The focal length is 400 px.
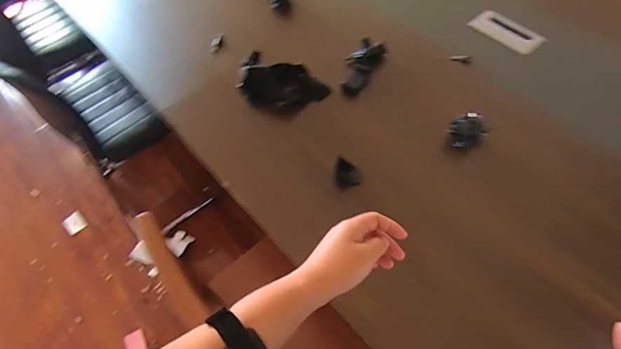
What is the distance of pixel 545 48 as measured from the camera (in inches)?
34.39

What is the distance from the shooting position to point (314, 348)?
0.761m

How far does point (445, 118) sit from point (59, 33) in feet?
4.354

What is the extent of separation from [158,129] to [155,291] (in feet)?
1.720

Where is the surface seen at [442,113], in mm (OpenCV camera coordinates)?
(272, -126, 815)

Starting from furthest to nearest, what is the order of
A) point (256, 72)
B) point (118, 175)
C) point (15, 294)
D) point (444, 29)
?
1. point (118, 175)
2. point (15, 294)
3. point (444, 29)
4. point (256, 72)

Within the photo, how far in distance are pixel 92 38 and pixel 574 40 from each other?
3.855 feet

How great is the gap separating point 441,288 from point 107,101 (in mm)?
1076

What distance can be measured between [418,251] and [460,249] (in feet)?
0.250

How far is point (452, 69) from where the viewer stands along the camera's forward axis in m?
0.871

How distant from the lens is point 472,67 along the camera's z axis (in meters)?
0.867

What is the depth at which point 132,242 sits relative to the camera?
1.363 meters

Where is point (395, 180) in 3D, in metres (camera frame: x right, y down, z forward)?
(0.164, 0.011, 0.760)

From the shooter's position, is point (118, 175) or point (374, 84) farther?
point (118, 175)

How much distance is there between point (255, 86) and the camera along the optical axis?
0.831 meters

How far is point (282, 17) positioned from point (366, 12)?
0.696 feet

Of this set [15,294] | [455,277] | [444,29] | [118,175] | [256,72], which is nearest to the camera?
[455,277]

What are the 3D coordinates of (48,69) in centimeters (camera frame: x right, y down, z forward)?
(-90.5, -36.4, 136.3)

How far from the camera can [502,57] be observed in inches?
34.47

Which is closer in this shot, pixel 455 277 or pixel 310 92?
pixel 455 277

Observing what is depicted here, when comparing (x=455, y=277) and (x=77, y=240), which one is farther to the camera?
(x=77, y=240)

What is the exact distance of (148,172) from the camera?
1.580 meters

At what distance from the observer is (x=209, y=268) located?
1383 mm
